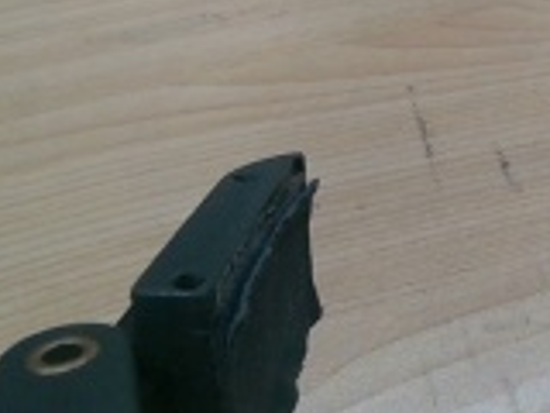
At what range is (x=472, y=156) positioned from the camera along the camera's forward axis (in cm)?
22.3

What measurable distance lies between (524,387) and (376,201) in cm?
6.9

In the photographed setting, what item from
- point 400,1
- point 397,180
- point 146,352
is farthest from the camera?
point 400,1

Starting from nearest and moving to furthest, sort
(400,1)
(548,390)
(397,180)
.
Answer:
(548,390)
(397,180)
(400,1)

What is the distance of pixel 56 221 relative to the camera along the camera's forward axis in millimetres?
239

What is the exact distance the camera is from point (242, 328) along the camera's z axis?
0.08m

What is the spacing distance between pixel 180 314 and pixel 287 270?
0.02m

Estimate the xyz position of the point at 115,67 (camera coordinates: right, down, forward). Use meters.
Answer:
(-0.052, -0.047, 0.268)

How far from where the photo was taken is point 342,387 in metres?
0.20

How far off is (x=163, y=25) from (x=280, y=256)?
7.96 inches

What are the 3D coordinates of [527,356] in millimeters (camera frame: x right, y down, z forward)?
(66, 39, 188)

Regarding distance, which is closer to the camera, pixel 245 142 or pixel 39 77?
pixel 245 142

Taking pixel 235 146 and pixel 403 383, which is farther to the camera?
pixel 235 146

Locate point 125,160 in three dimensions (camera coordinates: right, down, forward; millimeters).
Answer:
(-44, -15, 246)

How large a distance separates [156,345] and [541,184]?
165mm

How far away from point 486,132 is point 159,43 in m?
0.12

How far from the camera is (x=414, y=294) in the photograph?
8.02 inches

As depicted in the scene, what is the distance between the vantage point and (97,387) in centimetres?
6.8

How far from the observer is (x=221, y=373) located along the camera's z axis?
2.95 inches

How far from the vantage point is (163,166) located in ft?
0.80

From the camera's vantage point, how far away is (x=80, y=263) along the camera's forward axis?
0.23 metres

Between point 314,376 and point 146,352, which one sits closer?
point 146,352

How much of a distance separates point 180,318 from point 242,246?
11 millimetres
